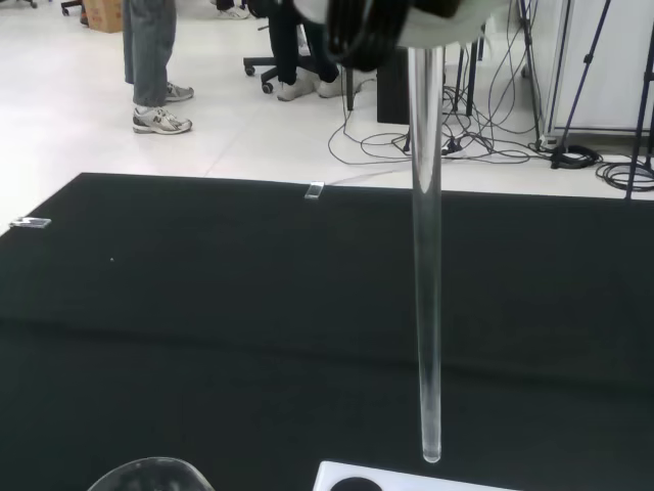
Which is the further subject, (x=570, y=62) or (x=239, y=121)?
(x=239, y=121)

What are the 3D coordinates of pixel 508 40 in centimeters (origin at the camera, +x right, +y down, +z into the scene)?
(113.9, -131.8, 401.9)

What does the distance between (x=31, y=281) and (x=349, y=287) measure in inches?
13.26

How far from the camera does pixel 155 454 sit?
0.460 m

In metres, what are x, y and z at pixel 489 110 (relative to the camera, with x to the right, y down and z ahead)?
(0.836, -0.709, 3.275)

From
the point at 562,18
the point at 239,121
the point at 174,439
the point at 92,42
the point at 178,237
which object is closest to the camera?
the point at 174,439

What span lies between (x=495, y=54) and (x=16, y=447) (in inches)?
159.23

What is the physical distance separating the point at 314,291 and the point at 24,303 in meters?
0.291

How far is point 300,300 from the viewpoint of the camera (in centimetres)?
61.6

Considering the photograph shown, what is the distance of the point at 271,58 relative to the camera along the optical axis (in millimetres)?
3990

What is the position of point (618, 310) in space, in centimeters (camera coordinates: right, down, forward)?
(26.7, 5.9, 58.4)

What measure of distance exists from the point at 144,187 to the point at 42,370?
0.363 metres

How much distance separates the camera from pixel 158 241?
728 mm

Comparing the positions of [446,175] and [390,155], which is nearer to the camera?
[446,175]

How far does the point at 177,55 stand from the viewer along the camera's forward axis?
14.510ft

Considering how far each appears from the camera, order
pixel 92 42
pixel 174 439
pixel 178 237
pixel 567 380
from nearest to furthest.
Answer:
1. pixel 174 439
2. pixel 567 380
3. pixel 178 237
4. pixel 92 42

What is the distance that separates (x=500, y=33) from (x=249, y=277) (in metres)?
4.218

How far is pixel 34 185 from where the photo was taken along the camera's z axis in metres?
2.625

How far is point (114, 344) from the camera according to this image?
1.872ft

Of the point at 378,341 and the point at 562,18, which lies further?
the point at 562,18

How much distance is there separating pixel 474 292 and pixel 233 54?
4.113 meters

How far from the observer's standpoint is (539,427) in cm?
46.8

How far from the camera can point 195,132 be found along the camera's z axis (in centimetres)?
313.3
